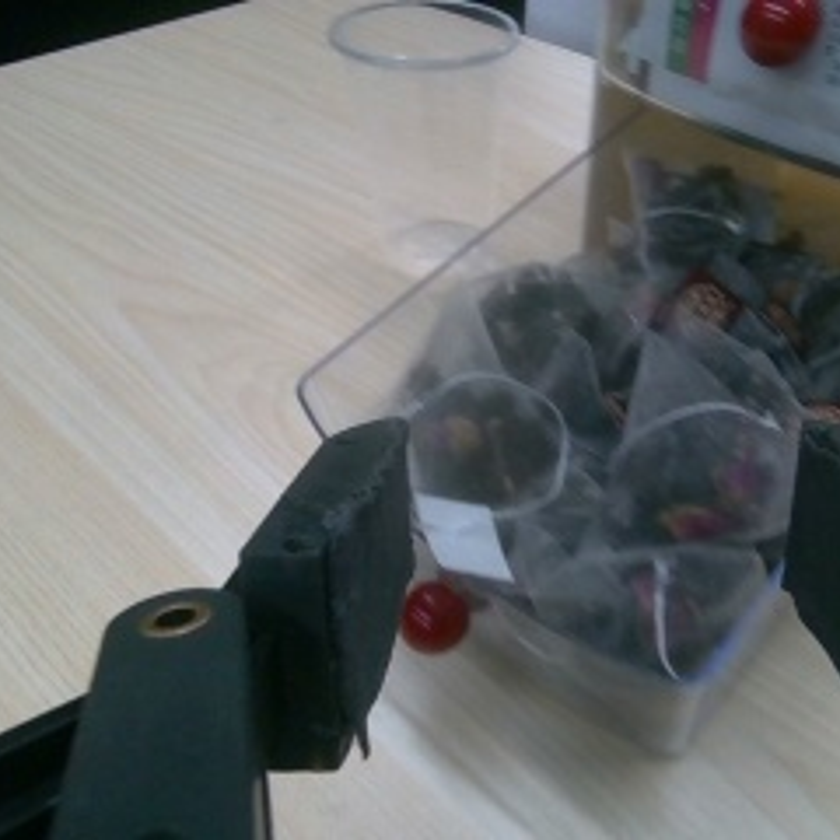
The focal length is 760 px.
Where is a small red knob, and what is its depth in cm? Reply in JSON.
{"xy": [435, 617], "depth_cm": 17.7}
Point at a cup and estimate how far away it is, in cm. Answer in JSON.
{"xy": [425, 36], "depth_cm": 30.9}
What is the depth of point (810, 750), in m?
0.193
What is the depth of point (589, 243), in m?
0.257
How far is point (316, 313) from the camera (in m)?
0.312
